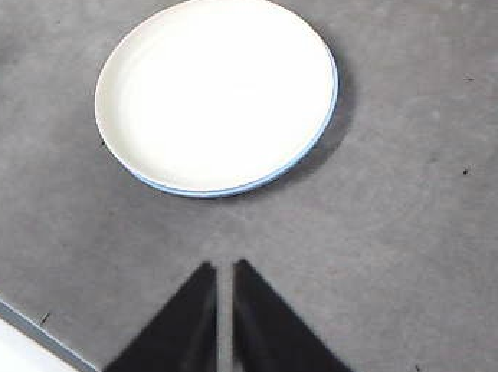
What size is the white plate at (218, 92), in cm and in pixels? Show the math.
True size ≈ 19.5 cm
Edges: (135, 174), (296, 14)
Apparent size = √((296 − 135)² + (174 − 14)²) = 227 px
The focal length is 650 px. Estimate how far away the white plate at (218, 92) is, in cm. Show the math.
Depth = focal length × true size / apparent size = 650 × 19.5 / 227 = 55.8 cm
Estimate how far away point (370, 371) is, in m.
0.414
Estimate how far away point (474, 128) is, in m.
0.495
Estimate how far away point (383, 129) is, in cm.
51.3
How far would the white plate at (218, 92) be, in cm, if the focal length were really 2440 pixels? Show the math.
Depth = focal length × true size / apparent size = 2440 × 19.5 / 227 = 209.6 cm
